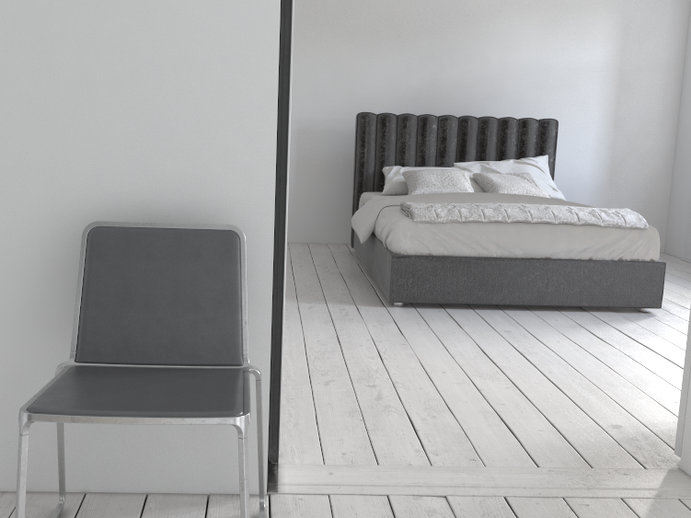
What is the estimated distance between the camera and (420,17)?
706 cm

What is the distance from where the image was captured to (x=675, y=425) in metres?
3.11

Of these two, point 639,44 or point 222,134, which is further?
point 639,44

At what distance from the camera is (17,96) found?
211 cm

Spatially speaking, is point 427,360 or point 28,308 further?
point 427,360

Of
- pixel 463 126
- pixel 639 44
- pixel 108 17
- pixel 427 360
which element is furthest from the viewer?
pixel 639 44

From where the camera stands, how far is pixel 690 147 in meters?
7.20

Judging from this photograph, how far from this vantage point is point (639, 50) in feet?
23.9

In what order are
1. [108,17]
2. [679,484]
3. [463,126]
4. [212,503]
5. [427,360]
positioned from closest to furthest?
[108,17] → [212,503] → [679,484] → [427,360] → [463,126]

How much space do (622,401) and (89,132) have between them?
7.70ft

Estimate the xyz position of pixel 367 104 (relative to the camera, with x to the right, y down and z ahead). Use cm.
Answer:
(19, -135, 714)

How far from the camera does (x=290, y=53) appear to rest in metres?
2.24

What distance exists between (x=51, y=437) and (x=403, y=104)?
5404 millimetres

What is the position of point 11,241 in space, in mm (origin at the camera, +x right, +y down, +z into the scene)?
(-906, -47, 2172)

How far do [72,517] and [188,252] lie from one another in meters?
0.78

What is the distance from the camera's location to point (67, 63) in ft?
6.92

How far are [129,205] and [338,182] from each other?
5100 mm

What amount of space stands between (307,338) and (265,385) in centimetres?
177

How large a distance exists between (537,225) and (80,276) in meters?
3.34

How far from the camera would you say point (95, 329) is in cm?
205

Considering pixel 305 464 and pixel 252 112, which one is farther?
pixel 305 464

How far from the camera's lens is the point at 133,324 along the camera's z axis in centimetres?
206

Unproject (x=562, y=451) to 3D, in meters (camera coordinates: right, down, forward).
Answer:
(0.73, 0.65, 2.80)
